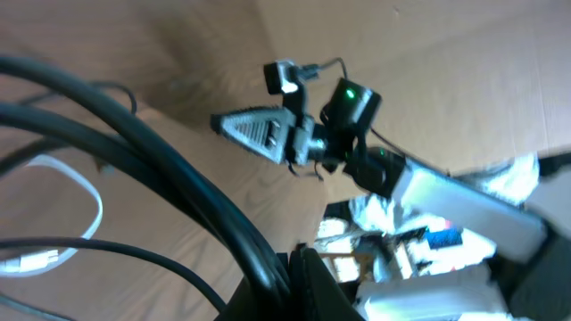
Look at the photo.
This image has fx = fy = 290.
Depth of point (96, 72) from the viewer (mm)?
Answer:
334 mm.
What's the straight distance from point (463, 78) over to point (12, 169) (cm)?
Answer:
95.6 cm.
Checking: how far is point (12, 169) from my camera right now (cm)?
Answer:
24.0 cm.
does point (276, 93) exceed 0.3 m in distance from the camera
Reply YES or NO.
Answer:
YES.
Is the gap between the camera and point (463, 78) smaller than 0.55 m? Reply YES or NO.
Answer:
NO.
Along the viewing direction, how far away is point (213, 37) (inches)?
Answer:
23.5 in.
